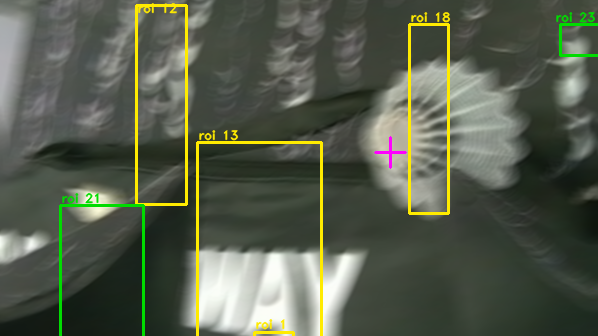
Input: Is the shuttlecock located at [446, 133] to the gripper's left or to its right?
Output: Right, no doubt.
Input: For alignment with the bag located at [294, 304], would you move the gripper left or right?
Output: Looks like left.
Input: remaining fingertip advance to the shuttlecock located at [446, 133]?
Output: 7 cm or so.
